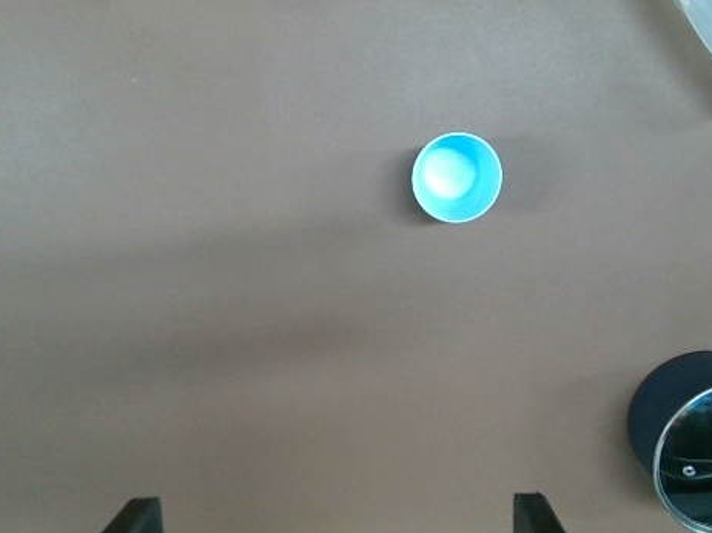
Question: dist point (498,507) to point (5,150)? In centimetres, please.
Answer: 64.8 cm

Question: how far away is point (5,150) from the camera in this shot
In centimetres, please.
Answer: 60.8 cm

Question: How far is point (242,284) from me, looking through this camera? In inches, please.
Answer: 24.8 in

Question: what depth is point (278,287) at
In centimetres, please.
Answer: 62.7 cm

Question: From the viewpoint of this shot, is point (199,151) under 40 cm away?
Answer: no

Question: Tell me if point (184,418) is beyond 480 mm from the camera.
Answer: yes

